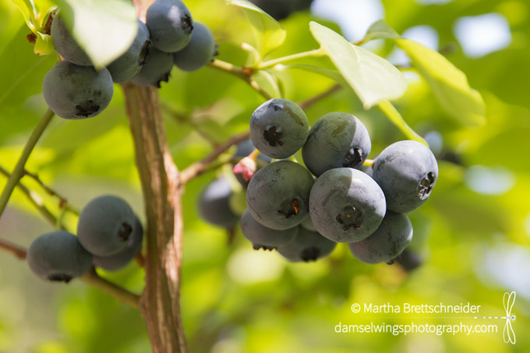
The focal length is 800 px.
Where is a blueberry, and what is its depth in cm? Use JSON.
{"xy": [346, 205], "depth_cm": 15.2}
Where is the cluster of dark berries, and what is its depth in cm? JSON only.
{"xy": [331, 186], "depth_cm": 15.3}
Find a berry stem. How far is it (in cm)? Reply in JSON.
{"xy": [210, 158], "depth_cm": 21.2}
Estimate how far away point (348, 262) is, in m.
0.272
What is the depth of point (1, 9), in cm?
24.7
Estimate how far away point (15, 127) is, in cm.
25.3
